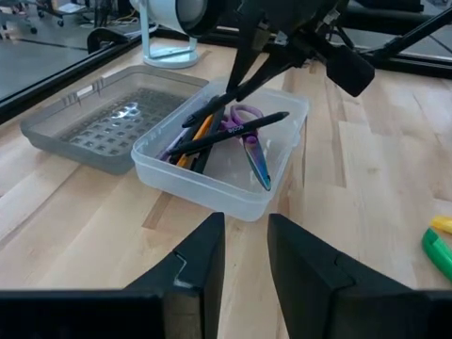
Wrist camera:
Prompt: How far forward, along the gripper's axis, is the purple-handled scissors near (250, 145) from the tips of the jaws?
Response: About 20.2 centimeters, forward only.

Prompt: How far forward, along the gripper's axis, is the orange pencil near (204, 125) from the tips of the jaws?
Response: About 24.7 centimeters, forward only.

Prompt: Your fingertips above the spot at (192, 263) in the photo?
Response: Yes.

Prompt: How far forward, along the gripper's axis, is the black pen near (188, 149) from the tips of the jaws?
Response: About 20.1 centimeters, forward only.

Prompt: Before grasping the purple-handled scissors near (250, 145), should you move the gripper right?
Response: Yes

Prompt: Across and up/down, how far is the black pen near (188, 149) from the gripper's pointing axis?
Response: Aligning the claw with the black pen near (188, 149) in the gripper's own frame takes 4.2 centimeters to the left and 2.7 centimeters down.

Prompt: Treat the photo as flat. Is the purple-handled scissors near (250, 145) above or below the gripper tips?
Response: In the photo, the purple-handled scissors near (250, 145) is above the gripper tips.

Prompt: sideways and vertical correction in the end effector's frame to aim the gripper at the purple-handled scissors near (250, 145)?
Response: It's 2.1 centimeters to the right and 2.4 centimeters down in the gripper's frame.

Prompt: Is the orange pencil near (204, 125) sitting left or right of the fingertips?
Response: Looks like left.

